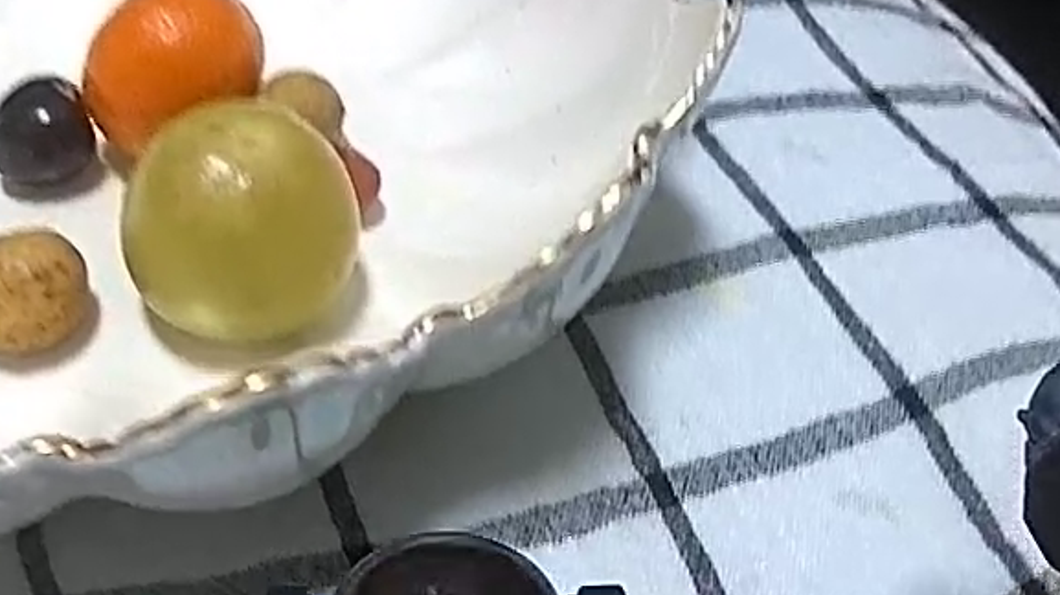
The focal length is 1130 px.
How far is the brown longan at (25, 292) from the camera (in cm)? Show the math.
True size ≈ 2.7 cm
Endpoints: (6, 234), (49, 363)
Size in pixels = sqrt((49 - 6)^2 + (363 - 234)^2) = 136 px
Distance from the camera = focal length * true size / size in pixels = 1130 * 2.7 / 136 = 22.4 cm
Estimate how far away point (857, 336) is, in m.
0.241
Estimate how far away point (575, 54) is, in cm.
26.4
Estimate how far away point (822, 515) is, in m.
0.209
